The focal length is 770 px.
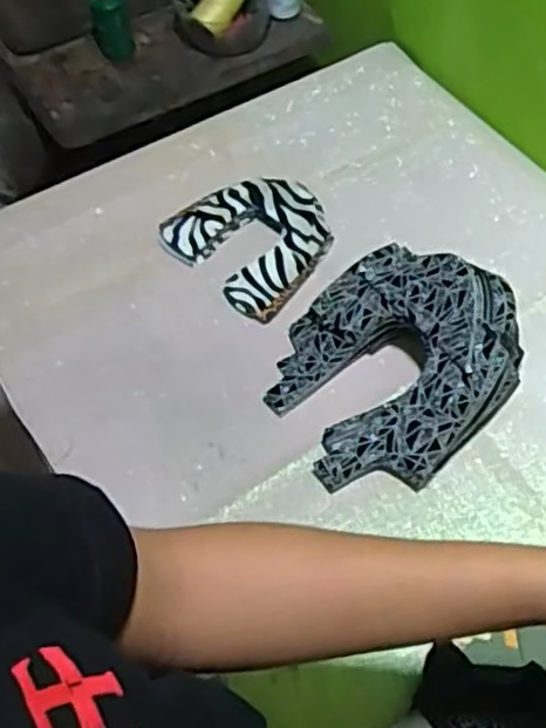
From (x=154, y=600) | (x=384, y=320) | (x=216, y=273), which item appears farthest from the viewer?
(x=216, y=273)

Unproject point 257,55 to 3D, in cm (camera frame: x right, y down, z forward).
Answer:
(-1.7, -39.5, 99.2)

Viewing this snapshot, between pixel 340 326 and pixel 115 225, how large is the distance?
27.8 cm

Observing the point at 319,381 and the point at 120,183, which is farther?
the point at 120,183

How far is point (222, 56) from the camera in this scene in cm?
99.8

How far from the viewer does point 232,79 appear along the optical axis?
995 millimetres

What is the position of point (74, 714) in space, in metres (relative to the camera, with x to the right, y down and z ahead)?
(-0.055, 0.099, 0.227)

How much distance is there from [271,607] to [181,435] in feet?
1.087

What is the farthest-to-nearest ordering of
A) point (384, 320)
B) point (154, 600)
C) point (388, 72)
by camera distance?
1. point (388, 72)
2. point (384, 320)
3. point (154, 600)

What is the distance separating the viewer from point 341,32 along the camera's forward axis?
1.056 m

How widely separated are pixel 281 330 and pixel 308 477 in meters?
0.157

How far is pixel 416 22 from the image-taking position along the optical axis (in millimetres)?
962

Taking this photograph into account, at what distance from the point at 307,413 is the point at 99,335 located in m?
0.220

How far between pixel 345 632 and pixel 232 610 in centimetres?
5.7

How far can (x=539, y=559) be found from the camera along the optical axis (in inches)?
14.46

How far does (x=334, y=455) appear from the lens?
2.135ft

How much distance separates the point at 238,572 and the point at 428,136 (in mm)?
657

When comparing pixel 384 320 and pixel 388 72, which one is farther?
pixel 388 72

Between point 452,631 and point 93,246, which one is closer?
point 452,631

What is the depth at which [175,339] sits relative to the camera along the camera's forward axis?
751mm

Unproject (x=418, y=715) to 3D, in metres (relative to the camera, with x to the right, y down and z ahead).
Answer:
(0.101, 0.241, 0.523)

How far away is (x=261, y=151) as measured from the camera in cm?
89.0

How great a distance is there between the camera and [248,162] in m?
0.878
